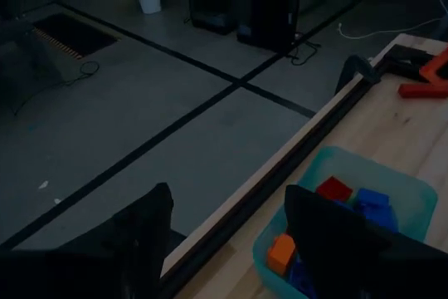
Which side of the red block at (333, 189) do I nudge, right or left, so it ends up closer to the middle of the image?
Options: right | left
Answer: right
In the camera image, which way does the gripper travel when it goes straight from the orange block at (281, 252) over to the blue block at (371, 198): right or left?
Options: left | right
Answer: right
Picture this frame reflected across its vertical center line. On which side of the blue block at (371, 198), right or left, does the orange block at (281, 252) land?
Options: left | right
Answer: right
Does a band rising from the image's bottom edge touch the blue block at (371, 198) before it touches the orange block at (281, 252)?
Options: yes | no
Answer: no
